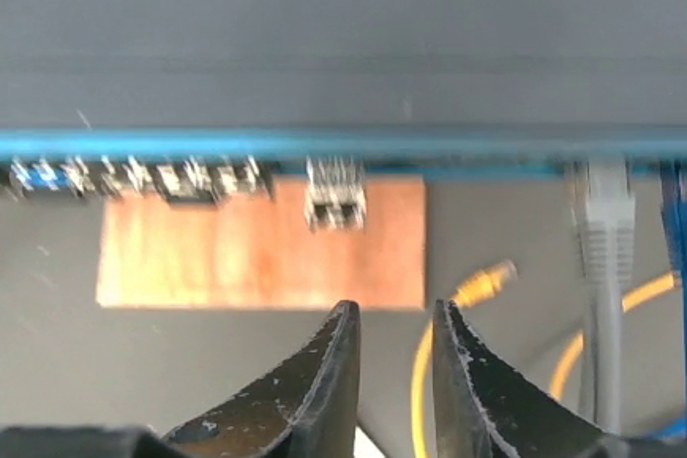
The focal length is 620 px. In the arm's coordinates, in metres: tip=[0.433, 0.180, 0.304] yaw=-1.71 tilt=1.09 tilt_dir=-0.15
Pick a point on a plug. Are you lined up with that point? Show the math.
Plug: at (335, 195)
Where the gripper would land if lowered vertically: (392, 349)
Gap right in the picture: about -0.015 m
Gap up in the picture: about 0.029 m
Picture right, in the arm's axes = (cos(yaw), sin(yaw)) = (cos(-1.71), sin(-1.71)) = (-0.139, -0.990)
Picture up, in the arm's axes = (-sin(yaw), cos(yaw)) = (0.990, -0.139)
Move = gap right * picture right + gap up * picture up = -0.015 * (-0.139, -0.990) + 0.029 * (0.990, -0.139) = (0.031, 0.011) m
New position = tip + move = (0.433, 0.180) + (0.031, 0.011) = (0.464, 0.191) m
Distance to move = sqrt(0.031^2 + 0.011^2) = 0.033 m
Lined up (within 0.02 m)? 0.033 >= 0.02, so no
